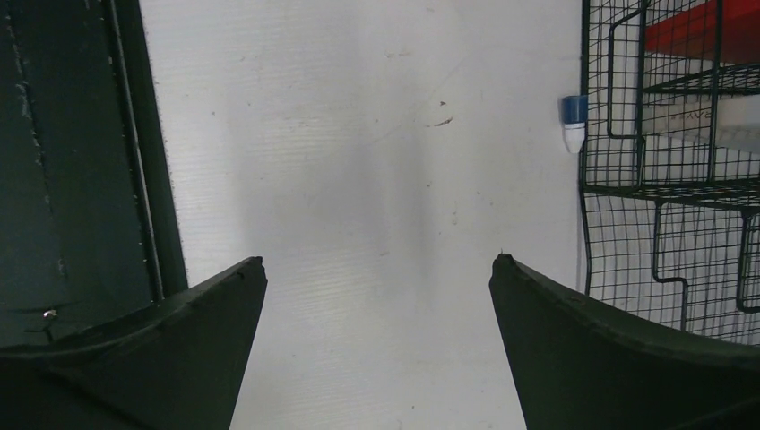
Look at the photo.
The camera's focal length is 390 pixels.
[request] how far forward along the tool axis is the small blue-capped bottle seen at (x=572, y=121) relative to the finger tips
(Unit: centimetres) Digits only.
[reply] 20.5
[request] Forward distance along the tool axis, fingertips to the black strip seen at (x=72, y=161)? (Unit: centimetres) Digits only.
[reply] 14.3
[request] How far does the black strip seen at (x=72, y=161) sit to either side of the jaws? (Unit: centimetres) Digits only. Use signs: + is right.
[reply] -24.0
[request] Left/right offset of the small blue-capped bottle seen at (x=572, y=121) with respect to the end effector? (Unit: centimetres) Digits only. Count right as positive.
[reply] 17.3
